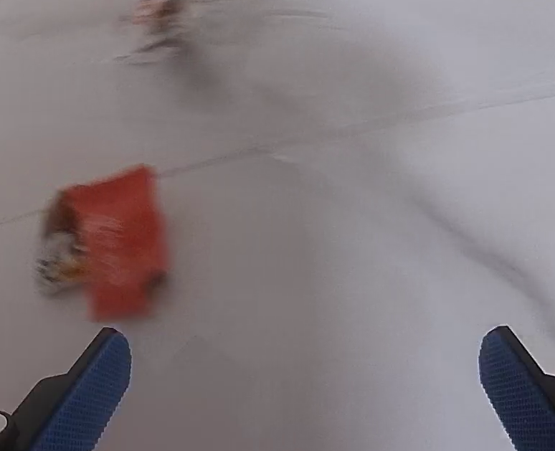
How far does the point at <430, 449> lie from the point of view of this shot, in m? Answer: It's about 0.157m away.
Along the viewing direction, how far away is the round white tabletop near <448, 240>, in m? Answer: Somewhere near 0.188m.
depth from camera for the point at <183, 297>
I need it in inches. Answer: Somewhere near 8.3in.
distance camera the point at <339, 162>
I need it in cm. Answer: The camera is 21.8cm from the point at <339, 162>.
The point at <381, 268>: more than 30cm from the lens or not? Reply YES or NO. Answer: NO
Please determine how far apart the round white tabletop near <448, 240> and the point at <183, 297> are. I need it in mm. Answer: That's roughly 127mm.
